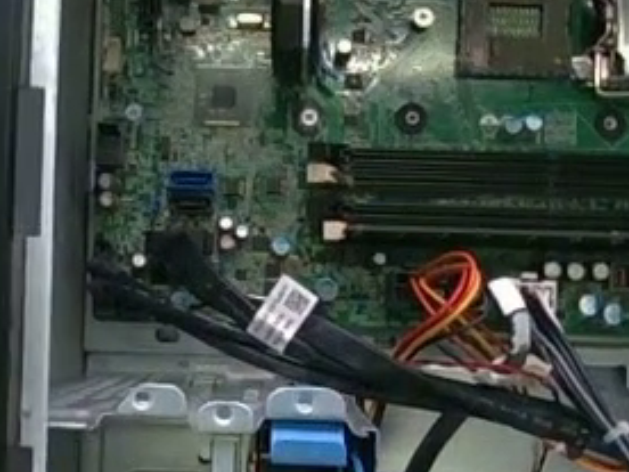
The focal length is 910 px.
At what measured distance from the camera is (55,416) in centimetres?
20.3

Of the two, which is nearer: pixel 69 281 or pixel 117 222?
pixel 69 281

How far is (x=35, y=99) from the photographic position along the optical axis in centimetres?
19.0

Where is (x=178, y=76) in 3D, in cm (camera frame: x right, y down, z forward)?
(-5.2, -6.0, 34.5)

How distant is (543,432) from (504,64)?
139 mm

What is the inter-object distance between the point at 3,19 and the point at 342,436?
115mm

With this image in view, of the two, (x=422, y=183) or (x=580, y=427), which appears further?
(x=422, y=183)

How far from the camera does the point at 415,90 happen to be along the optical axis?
0.350 m

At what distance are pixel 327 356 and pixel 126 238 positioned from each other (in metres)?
0.106

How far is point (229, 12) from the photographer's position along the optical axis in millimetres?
347

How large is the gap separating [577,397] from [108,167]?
0.599 ft

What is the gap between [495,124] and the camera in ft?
1.148

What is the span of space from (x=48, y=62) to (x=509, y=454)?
0.806 ft

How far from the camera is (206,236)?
0.334 metres

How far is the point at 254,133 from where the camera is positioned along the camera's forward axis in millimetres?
345

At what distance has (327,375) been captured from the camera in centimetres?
27.3

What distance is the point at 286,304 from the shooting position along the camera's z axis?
26.7 centimetres

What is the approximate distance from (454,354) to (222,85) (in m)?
0.134

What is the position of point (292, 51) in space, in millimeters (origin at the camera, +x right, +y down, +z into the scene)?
(-7, -57, 282)

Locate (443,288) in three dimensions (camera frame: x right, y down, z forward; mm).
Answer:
(43, 18, 306)
